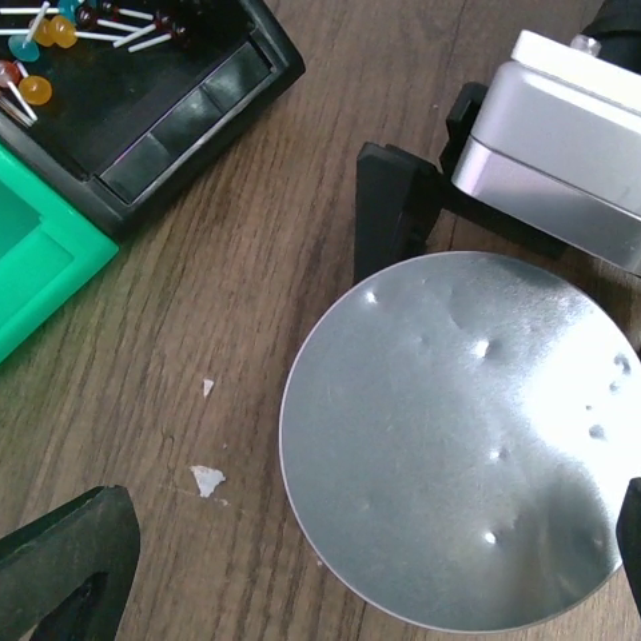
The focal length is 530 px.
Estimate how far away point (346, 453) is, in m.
0.12
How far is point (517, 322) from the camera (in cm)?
12.4
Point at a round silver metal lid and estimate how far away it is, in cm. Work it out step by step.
Position in the image: (469, 414)
Edges: (395, 614), (538, 269)
Size in the image = √((538 − 395)² + (614 − 269)²) = 373 px
Real size ≈ 8.5 cm
Distance = focal length × real size / size in the image = 530 × 8.5 / 373 = 12.1 cm
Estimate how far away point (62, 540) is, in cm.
7.4
